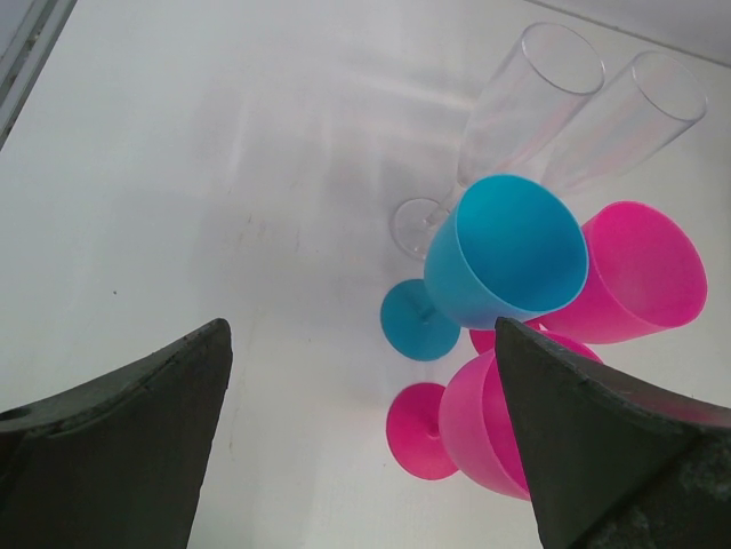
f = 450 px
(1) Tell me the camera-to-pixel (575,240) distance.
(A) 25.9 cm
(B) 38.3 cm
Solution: A
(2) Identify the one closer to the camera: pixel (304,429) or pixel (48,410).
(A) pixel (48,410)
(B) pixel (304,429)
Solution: A
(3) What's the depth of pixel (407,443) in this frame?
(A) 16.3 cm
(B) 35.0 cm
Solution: B
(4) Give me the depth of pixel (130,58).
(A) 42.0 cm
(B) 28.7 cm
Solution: A
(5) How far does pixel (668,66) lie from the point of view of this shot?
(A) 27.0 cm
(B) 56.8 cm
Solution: A
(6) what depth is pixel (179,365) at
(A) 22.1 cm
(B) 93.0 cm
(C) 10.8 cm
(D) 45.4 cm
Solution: C
